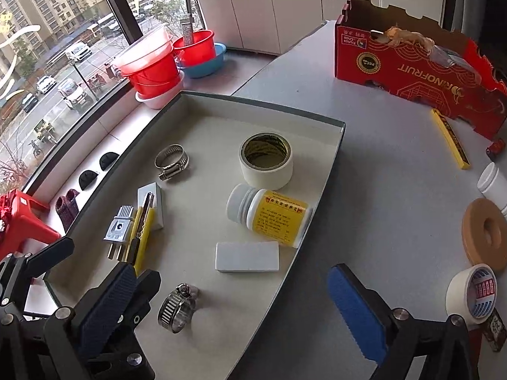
the metal hose clamp @ <169, 170> is the destination; in depth from the camera, the steel hose clamp @ <177, 309> goes farther
Carrying the red box @ <402, 70> to the metal hose clamp @ <169, 170> means a horizontal move to the left in the frame.
In camera directions, the red box @ <402, 70> must be moved to the tape roll @ <265, 155> by 19 cm left, 12 cm down and 2 cm forward.
Centring the steel hose clamp @ <177, 309> horizontally in the photo means moving it to the right.
In this shot, the vertical image direction of the steel hose clamp @ <177, 309> with respect to the red box @ <402, 70> is down.
The answer for where the metal hose clamp @ <169, 170> is vertically in the image relative to the red box @ <402, 70> is down.
